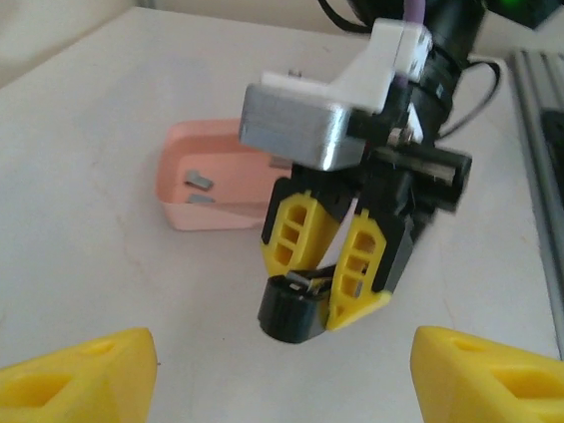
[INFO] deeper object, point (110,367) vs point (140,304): point (140,304)
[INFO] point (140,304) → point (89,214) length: 12cm
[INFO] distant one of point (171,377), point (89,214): point (89,214)
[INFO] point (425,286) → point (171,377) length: 22cm
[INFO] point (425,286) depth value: 34cm
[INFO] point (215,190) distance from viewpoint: 41cm
